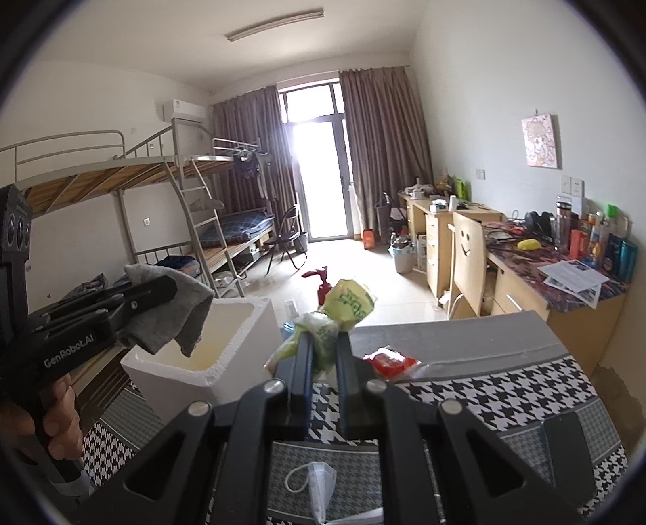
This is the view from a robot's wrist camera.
The spot at 525,190 lies at roughly 111 cm from the camera.
The spot at 363,195 and the spot at 225,362 are 362 cm apart.
Relative to the camera, the spot at 225,362 sits at a depth of 23 cm.
The estimated depth of the spot at 393,151 from the camera is 323 cm.
In camera coordinates, the spot at 363,195 has a depth of 354 cm.
The spot at 178,427 is at a depth of 5 cm.
The camera is separated from the spot at 431,171 by 320 cm.
The direct distance between the spot at 178,427 and the spot at 393,151 works out to 385 cm.
